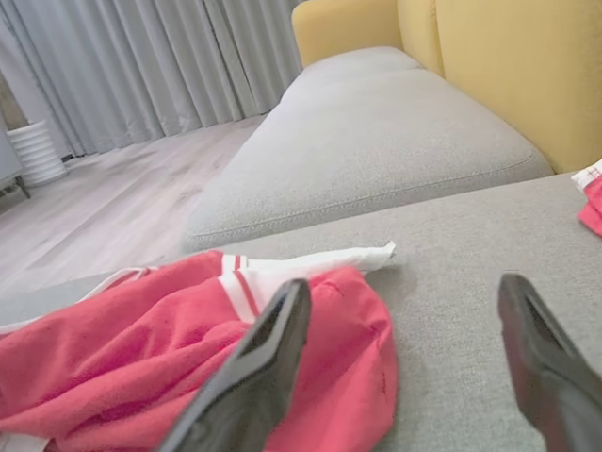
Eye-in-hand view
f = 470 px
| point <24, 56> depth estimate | 149.9 in |
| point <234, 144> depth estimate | 116.7 in |
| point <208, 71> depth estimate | 146.7 in |
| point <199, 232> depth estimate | 26.7 in |
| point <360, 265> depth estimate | 11.7 in |
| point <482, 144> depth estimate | 25.1 in |
